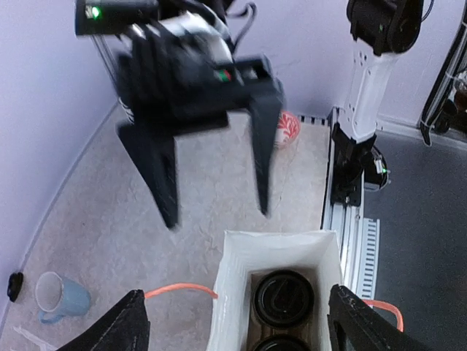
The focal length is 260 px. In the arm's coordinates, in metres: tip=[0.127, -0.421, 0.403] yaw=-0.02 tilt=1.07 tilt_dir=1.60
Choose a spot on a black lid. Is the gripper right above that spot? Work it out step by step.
Black lid: at (284, 296)
Spot straight below the gripper: (259, 327)
Gap right in the picture ~ 0.040 m
Gap up in the picture ~ 0.038 m
Picture right, in the arm's axes = (cos(yaw), sin(yaw)) = (cos(-0.02), sin(-0.02)) = (1.000, -0.020)
Picture up, in the arm's axes = (-sin(yaw), cos(yaw)) = (0.020, 1.000)
Move = gap right * picture right + gap up * picture up = 0.040 * (1.000, -0.020) + 0.038 * (0.020, 1.000) = (0.041, 0.037) m
New position = tip + move = (0.127, -0.421) + (0.041, 0.037) = (0.168, -0.384) m
Distance to move = sqrt(0.041**2 + 0.037**2) = 0.055 m
Lined up (within 0.02 m)? 0.055 >= 0.02, so no
